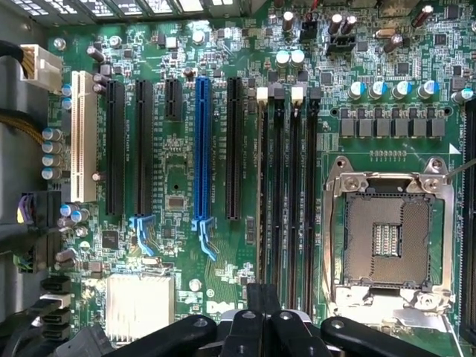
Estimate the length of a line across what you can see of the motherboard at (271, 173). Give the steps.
Actual span ≈ 27.0 cm
Edge pixels: (45, 168), (463, 178)
Apparent span = sqrt((463 - 45)^2 + (178 - 168)^2) = 418 px
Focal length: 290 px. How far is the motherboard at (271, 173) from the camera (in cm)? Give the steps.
Depth = focal length * actual span / apparent span = 290 * 27.0 / 418 = 18.7 cm
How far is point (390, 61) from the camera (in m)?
0.181
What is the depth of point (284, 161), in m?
0.188
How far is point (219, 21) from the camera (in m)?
0.193
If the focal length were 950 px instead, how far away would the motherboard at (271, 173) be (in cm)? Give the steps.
Depth = focal length * actual span / apparent span = 950 * 27.0 / 418 = 61.4 cm
